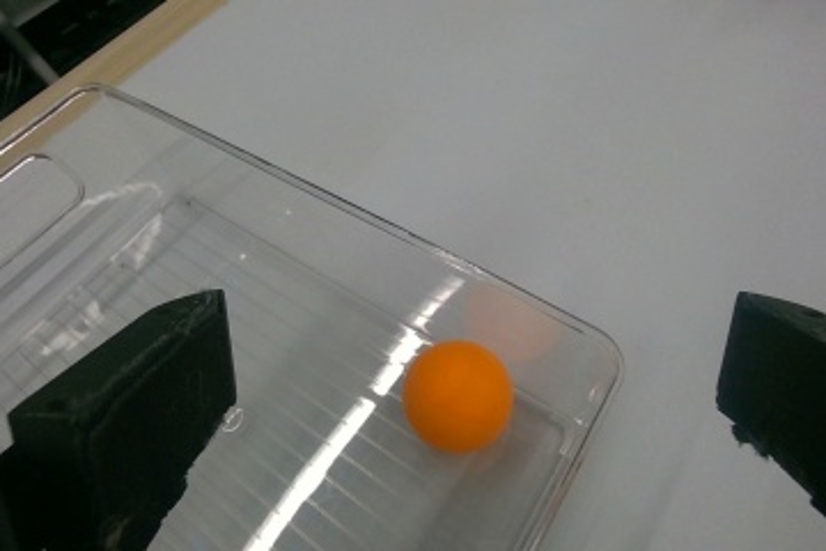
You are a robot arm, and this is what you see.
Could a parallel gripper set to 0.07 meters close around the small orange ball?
Yes.
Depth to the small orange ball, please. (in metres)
0.17 meters.
